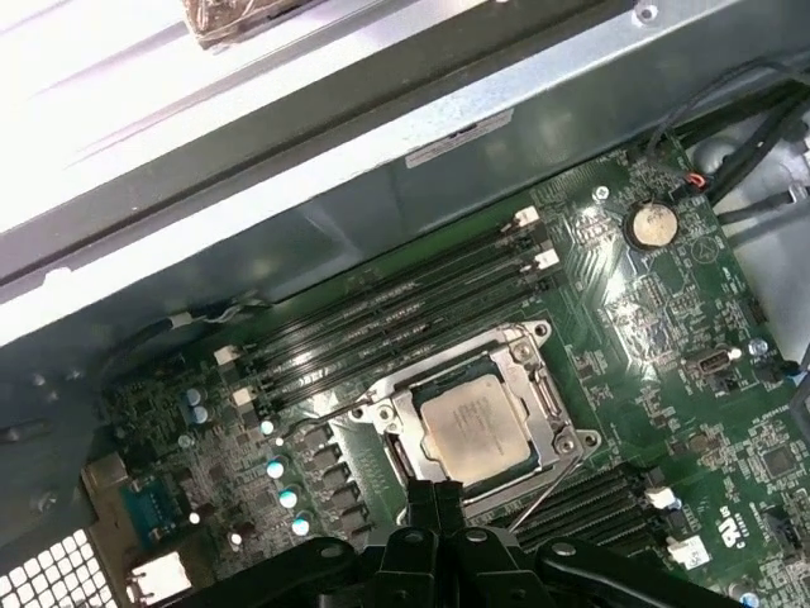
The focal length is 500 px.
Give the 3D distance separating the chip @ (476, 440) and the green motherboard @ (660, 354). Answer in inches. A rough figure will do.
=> Roughly 4 in.
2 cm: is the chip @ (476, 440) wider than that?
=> Yes.
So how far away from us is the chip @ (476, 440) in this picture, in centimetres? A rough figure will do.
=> The depth is 23 cm.
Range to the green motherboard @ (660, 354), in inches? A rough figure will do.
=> That's 9 in.
